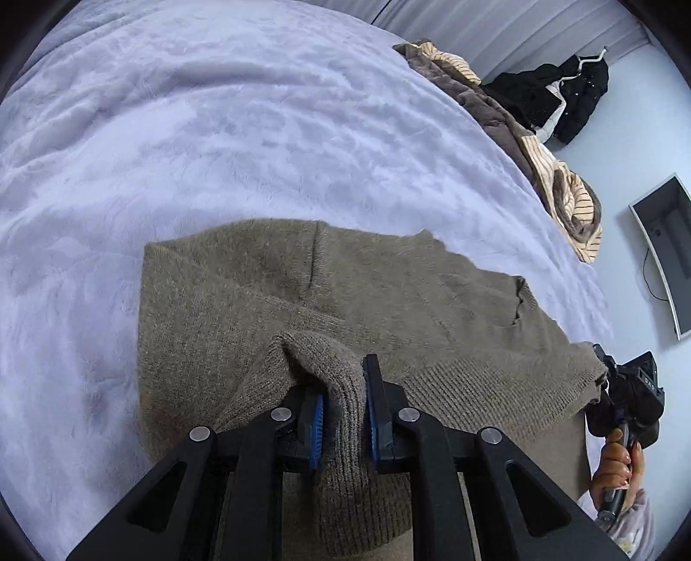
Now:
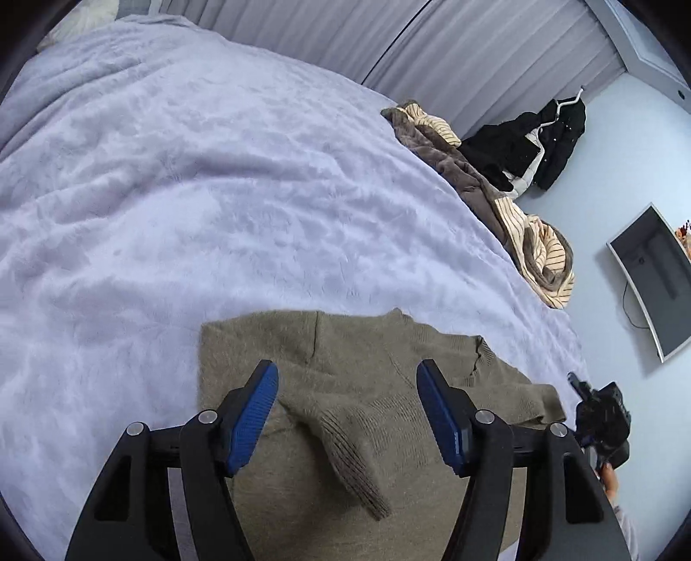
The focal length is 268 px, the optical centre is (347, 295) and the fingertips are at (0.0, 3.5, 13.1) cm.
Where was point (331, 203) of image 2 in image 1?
[337, 107]
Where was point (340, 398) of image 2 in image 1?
[350, 351]
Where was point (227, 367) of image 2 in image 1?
[173, 302]
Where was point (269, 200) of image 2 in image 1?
[257, 100]
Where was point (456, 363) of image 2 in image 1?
[497, 306]
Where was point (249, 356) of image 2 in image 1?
[209, 286]
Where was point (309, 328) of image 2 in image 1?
[305, 244]
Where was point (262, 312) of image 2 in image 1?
[234, 222]
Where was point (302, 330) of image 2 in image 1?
[294, 247]
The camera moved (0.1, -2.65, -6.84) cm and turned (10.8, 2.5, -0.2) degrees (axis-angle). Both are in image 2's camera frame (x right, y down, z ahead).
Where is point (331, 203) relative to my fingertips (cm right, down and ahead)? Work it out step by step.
In image 1: (337, 107)
Lens distortion: too large to triangulate
Estimated depth ~ 30.7 cm
Right of the camera ~ -2.0 cm
Down from the camera ~ -10.9 cm
Offset = (right, down, depth) - fingertips = (-2.0, -10.9, 30.7) - (0.0, 3.5, 13.1) = (-2.0, -14.4, 17.6) cm
Would closing now pinch that exact spot? no
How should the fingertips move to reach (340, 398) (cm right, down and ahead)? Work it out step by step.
In image 1: (350, 351)
Lens distortion: small
With the camera's turn undone = (350, 351) rotated by (-10.8, -2.5, 0.2) degrees = (338, 407)
Parallax in y = 407 - 398 = 9 px, too small to triangulate
Estimated depth ~ 17.4 cm
Right of the camera ~ -0.4 cm
Down from the camera ~ 7.1 cm
Offset = (right, down, depth) - fingertips = (-0.4, 7.1, 17.4) - (0.0, 3.5, 13.1) = (-0.4, 3.6, 4.3) cm
Would closing now pinch that exact spot? no
